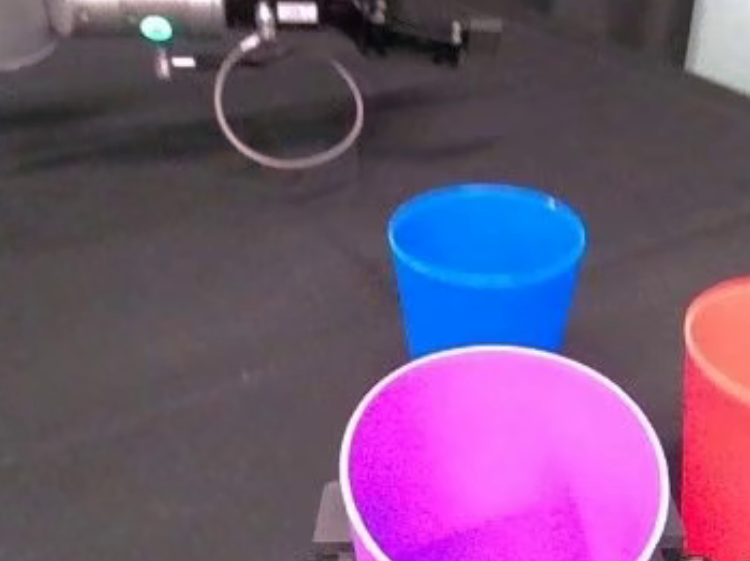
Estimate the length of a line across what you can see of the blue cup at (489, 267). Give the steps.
Actual span: about 5.7 cm
Endpoints: (396, 272), (578, 264)
Apparent span = sqrt((578 - 396)^2 + (272 - 264)^2) = 182 px
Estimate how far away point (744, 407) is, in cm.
20.5
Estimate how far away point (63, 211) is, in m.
0.467
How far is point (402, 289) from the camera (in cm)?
27.4
